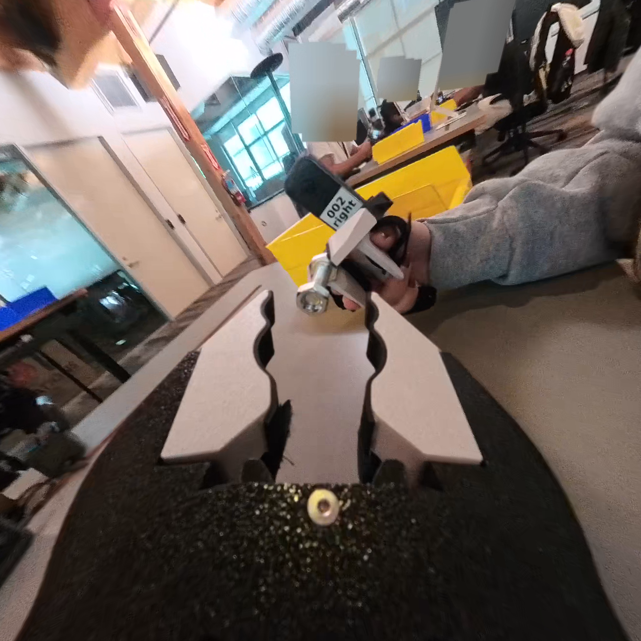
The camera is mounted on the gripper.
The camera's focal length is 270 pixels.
- Distance of point x=127, y=453 from the lens? A rough figure will do. Answer in a sentence.
- I'd estimate 6 cm.
- I'm wondering how far point x=127, y=453 is from point x=239, y=26. A rough figure will do. Answer in a sentence.
- I get 562 cm.
- Tell me how far into the scene point x=551, y=44 sits, measured from the camera. A rough figure will do. Tell me briefly.
- Estimated at 229 cm.
- What is the range offset of point x=507, y=447 behind point x=138, y=574? A rough figure will do. Tell me briefly.
- Just about 2 cm.
- How far does the camera sit from point x=396, y=207? A rough figure will do. Tell me briefly.
- About 33 cm.
- Would you say point x=239, y=26 lies more than 200 cm from where the camera is? (Y/N)
- Y
- Is point x=508, y=262 nearer than 10 cm to the camera or not? (Y/N)
- N
- Point x=396, y=207 from point x=507, y=447, distance? A rough figure will do. Tell me briefly.
- About 32 cm, straight-line.
